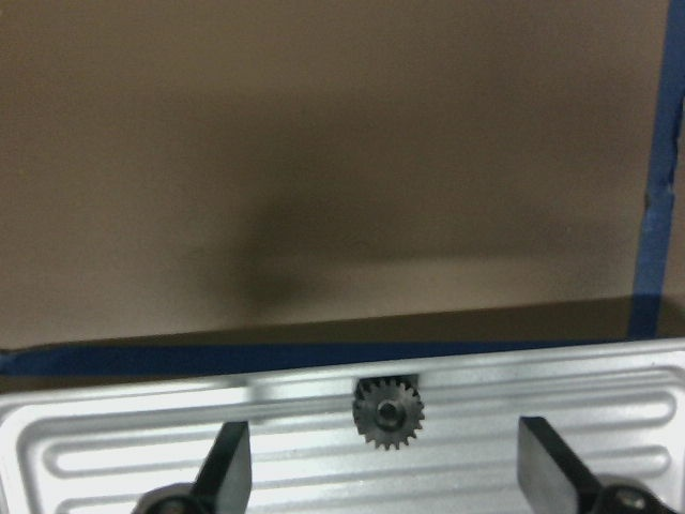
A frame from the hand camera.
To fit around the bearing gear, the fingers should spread 20 millimeters.
